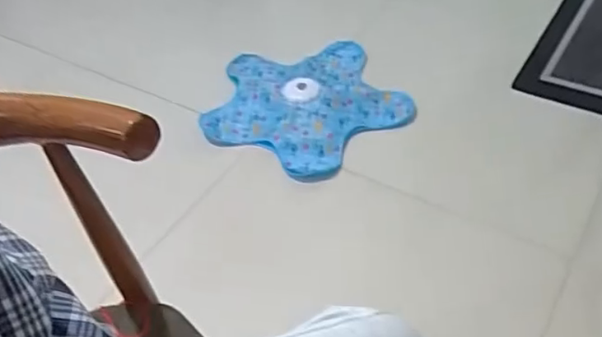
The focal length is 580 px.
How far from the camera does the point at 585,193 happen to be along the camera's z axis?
1342mm

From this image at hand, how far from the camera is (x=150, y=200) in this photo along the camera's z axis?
4.972 ft

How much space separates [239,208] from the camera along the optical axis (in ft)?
4.784

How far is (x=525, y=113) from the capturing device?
1.440 m

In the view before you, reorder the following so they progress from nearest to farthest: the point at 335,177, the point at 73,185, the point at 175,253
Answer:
the point at 73,185, the point at 335,177, the point at 175,253

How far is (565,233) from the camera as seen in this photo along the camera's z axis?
4.269 feet

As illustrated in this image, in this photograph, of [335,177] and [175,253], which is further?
[175,253]

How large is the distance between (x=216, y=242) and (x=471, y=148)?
68.1cm

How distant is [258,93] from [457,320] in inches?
29.36

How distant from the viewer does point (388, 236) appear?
1.406 m

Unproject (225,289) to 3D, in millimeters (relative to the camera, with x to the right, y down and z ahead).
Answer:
(-192, 308, 1475)

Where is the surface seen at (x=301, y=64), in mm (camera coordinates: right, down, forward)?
(2, -284, 1592)

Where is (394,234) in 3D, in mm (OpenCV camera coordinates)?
(223, 159, 1401)

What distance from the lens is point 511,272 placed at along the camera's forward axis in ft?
4.372

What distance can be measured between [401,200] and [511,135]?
31.8cm

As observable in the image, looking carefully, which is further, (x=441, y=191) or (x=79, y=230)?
(x=441, y=191)

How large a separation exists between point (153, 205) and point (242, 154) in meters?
0.282

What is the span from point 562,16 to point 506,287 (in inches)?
36.79

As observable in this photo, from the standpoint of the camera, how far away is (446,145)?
1.440m

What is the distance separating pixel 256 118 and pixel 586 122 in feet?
2.641

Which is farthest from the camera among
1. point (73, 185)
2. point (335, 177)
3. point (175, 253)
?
point (175, 253)

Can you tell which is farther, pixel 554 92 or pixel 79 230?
pixel 554 92

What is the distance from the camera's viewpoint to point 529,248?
130.5 centimetres
